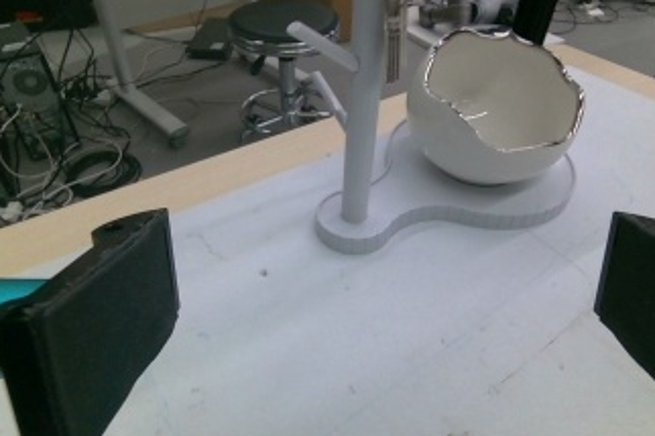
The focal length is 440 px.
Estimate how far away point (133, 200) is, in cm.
38.2
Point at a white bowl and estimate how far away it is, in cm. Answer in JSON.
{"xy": [495, 96], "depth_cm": 39.2}
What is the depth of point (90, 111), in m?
1.662
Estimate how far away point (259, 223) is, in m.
0.345
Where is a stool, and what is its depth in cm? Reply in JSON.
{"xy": [259, 21], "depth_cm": 121.0}
